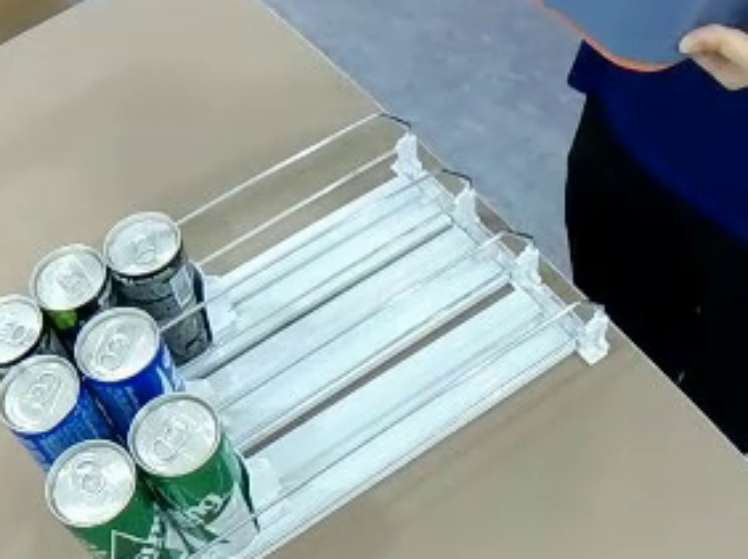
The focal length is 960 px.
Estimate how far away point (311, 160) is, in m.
0.79
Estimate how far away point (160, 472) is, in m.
0.50
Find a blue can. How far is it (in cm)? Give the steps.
Position in the image: (123, 356)
Opposite edges: (92, 387), (164, 348)
Size in pixels = √((164 - 92)² + (387 - 348)²) = 82 px
True size ≈ 4.7 cm
Distance = focal length · true size / size in pixels = 960 · 4.7 / 82 = 55.0 cm
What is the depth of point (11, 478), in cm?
66.2
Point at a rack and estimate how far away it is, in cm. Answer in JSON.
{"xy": [383, 311], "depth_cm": 70.2}
